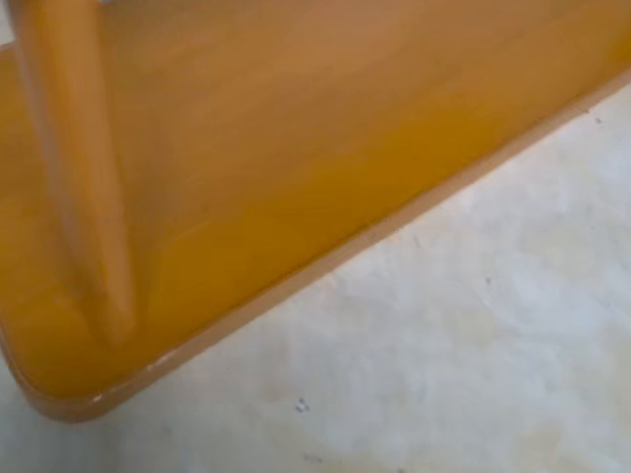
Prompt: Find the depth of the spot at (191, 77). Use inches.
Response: 9.5

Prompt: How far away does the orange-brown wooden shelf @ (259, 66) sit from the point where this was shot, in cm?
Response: 24.7

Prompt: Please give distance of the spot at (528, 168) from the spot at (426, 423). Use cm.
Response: 9.2

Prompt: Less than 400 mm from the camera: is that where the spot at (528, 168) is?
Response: Yes

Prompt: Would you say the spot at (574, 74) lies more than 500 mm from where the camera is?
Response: No

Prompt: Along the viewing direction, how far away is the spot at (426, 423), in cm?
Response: 19.2

